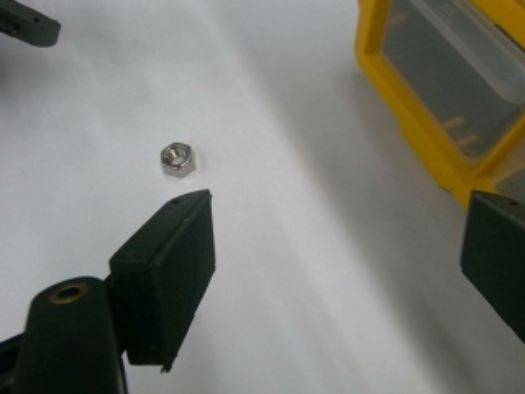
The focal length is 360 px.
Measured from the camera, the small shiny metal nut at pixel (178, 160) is 25.1 cm away.
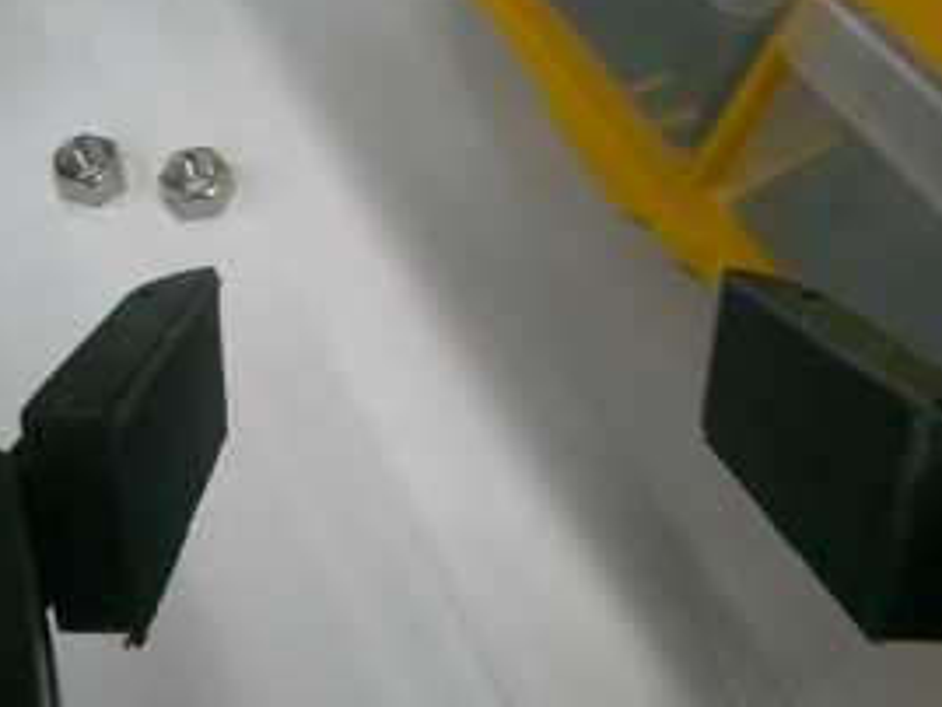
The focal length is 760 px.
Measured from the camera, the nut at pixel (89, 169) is 26.2 cm away.
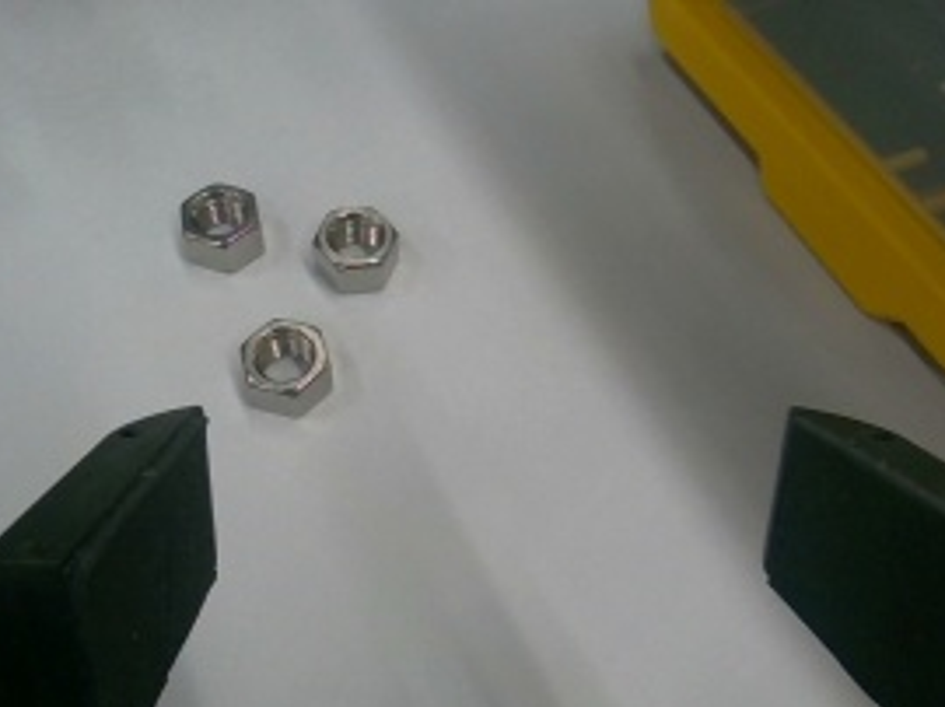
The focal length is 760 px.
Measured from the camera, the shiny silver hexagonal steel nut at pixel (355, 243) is 21.2 cm away.
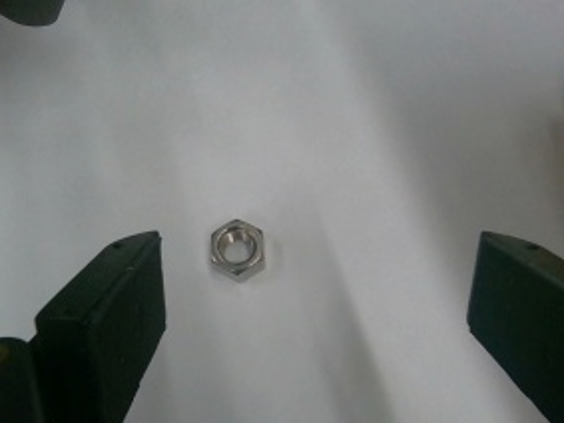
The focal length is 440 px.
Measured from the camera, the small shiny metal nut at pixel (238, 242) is 17.9 cm away.
